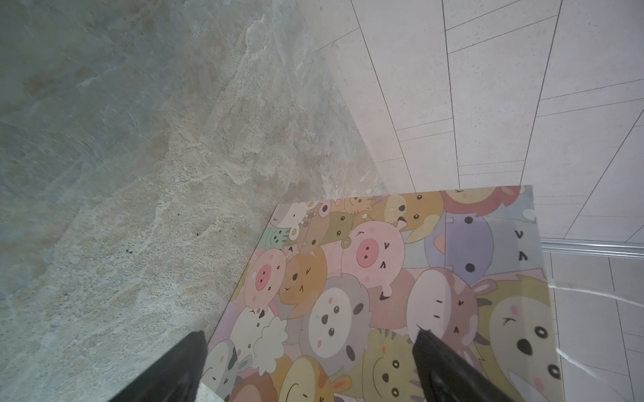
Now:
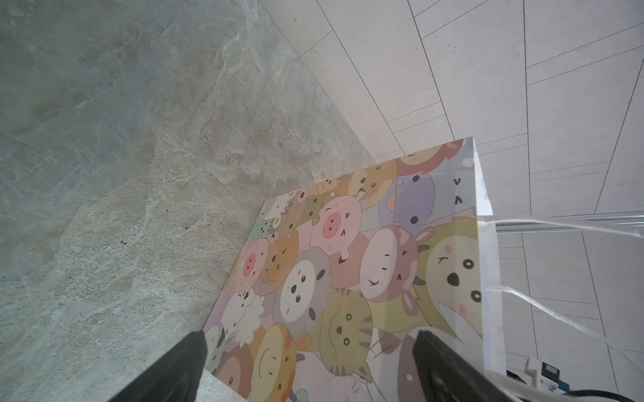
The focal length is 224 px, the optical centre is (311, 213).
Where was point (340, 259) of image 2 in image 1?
[382, 296]
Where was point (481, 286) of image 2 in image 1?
[557, 360]
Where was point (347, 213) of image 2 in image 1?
[387, 243]
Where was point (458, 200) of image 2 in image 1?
[522, 256]
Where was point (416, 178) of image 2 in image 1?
[468, 220]
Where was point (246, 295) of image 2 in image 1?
[261, 314]
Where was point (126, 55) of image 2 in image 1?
[142, 25]
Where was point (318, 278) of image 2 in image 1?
[355, 313]
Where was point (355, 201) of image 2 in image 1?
[395, 231]
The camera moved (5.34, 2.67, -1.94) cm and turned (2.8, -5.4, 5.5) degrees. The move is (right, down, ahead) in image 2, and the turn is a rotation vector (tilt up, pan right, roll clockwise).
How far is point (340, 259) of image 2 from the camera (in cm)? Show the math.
Same point in image 1: (382, 296)
Lens distortion: small
Corrected for the turn = (382, 296) rotated by (-2.8, 5.4, -5.5) degrees = (416, 303)
Parallax in x = 416 - 340 = 76 px
Pixels from centre = 416 - 311 = 105 px
Depth = (focal length · move right - pixels from centre · move ahead) / parallax = (224 · 5.34 - 105 · (-1.94)) / 76 = (1196.16 - (-203.7)) / 76 = 1399.86 / 76 = 18.4 cm
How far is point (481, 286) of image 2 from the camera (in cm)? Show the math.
Same point in image 1: (557, 360)
Lens distortion: small, but non-square pixels can throw off triangulation
Depth by eye ≈ 11.8 cm
